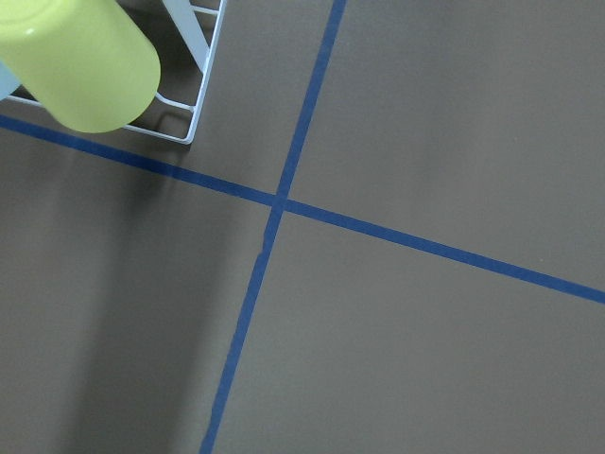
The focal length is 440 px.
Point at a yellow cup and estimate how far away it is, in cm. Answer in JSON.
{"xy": [77, 52], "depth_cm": 20.8}
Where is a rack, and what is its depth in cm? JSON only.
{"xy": [196, 46], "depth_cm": 31.3}
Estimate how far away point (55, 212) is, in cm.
35.1
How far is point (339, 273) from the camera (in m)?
0.361
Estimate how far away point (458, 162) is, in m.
0.364
